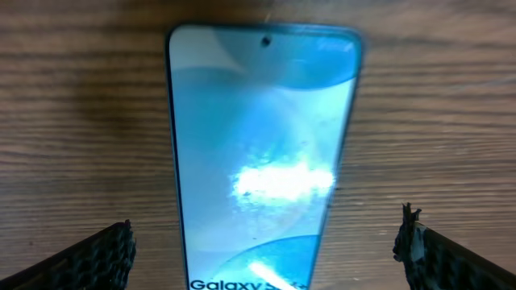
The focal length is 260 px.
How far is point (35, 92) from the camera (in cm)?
11.0
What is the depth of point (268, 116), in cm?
11.5
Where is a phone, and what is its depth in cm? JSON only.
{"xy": [262, 77], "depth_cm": 10.8}
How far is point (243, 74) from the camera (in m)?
0.107
